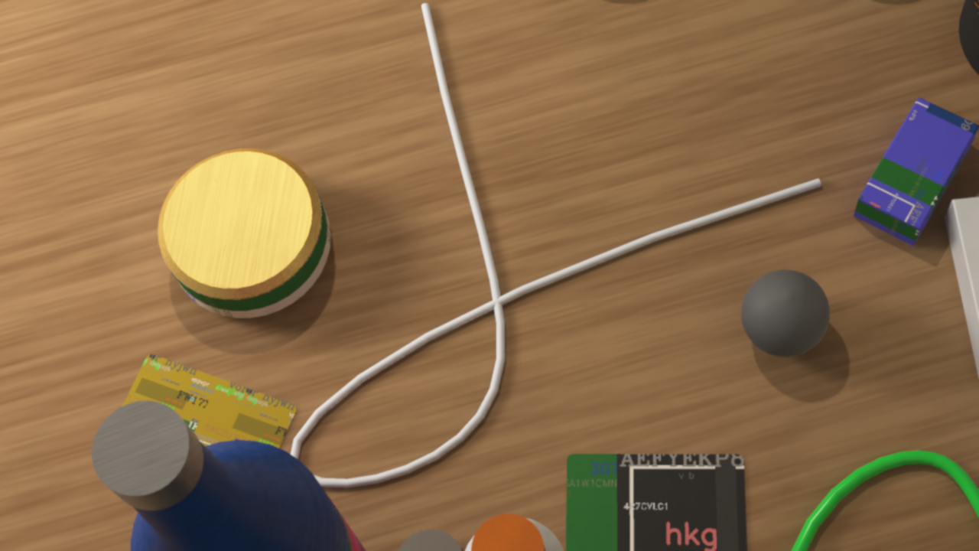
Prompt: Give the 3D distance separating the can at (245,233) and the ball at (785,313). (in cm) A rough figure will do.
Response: 27

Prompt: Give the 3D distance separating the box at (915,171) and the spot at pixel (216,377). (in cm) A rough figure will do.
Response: 37

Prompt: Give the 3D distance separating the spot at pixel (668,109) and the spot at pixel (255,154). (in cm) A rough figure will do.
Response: 22

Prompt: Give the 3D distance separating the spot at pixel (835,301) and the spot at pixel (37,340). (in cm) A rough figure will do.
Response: 41

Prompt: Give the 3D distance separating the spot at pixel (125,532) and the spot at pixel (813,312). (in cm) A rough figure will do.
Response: 35

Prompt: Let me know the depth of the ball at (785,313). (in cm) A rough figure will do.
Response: 75

